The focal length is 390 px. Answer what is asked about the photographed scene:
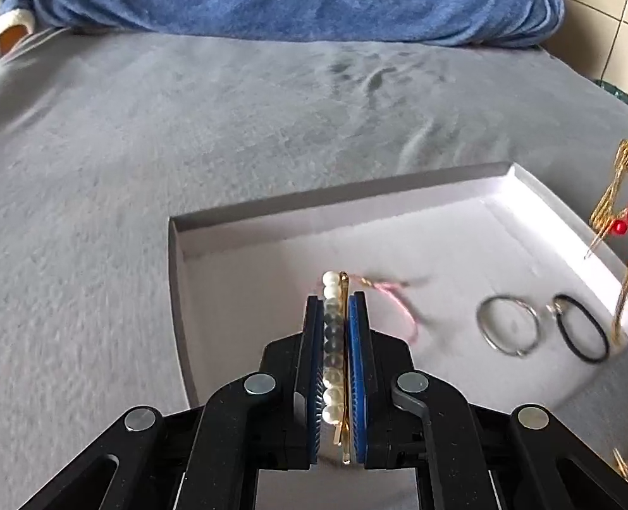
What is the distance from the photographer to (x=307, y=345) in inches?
3.86

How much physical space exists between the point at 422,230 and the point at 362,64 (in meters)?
0.406

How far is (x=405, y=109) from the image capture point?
1.475 ft

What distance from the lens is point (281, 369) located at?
0.092m

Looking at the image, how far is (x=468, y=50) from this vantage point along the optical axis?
0.741 meters

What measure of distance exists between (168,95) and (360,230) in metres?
0.314

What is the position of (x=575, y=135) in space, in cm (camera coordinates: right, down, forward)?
(39.2, -17.1, 46.9)

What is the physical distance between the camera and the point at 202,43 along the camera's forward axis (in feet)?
2.046

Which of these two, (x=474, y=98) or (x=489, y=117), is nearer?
(x=489, y=117)

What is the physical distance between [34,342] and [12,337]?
0.062ft

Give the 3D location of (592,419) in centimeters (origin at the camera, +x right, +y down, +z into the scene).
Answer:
(16.8, 10.9, 18.0)

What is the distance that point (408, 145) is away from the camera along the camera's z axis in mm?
391

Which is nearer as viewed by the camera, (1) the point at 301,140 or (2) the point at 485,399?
(2) the point at 485,399

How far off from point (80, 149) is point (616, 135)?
78.1 centimetres

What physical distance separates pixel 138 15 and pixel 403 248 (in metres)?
0.718

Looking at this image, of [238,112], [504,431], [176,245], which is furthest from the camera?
[238,112]

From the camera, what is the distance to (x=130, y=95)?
0.427 meters

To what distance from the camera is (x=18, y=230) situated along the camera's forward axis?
252 mm

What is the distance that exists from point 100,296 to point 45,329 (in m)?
0.045

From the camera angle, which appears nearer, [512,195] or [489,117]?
[512,195]

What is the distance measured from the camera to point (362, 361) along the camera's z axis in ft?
0.293

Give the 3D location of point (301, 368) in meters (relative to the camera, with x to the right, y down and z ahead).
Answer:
(-0.003, 0.027, 0.090)

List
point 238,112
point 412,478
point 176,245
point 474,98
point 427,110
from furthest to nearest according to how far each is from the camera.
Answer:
1. point 474,98
2. point 427,110
3. point 238,112
4. point 176,245
5. point 412,478
